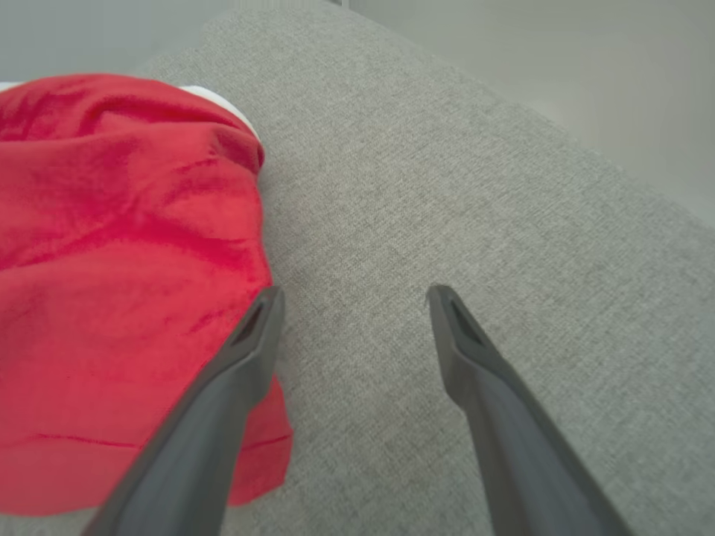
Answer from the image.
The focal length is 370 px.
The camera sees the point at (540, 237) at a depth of 17 cm.
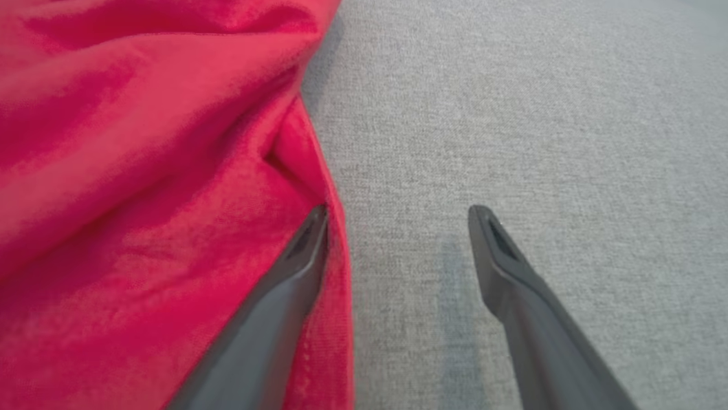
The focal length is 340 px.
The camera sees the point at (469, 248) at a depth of 11 cm.
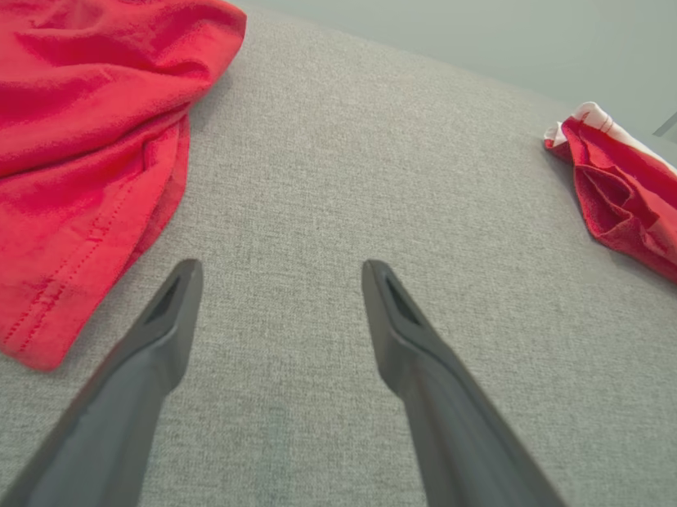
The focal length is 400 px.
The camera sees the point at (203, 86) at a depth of 18 cm.
